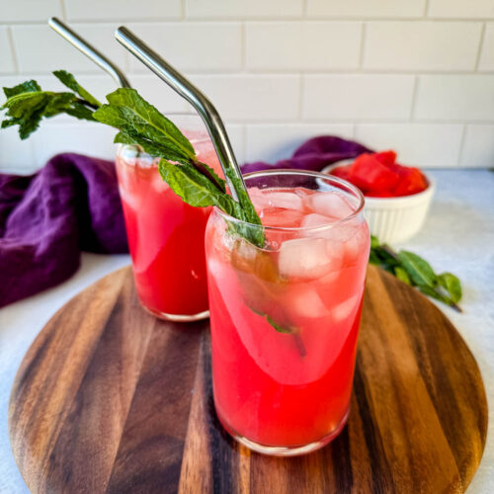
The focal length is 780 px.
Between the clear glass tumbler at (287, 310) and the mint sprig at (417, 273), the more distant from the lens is the mint sprig.
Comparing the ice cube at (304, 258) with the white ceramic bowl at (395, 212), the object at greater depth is the white ceramic bowl.
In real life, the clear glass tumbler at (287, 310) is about one hundred thirty-nine millimetres long.
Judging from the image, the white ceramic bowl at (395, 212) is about ninety millimetres long.
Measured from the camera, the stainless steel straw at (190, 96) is three hundred fifty-five millimetres away.
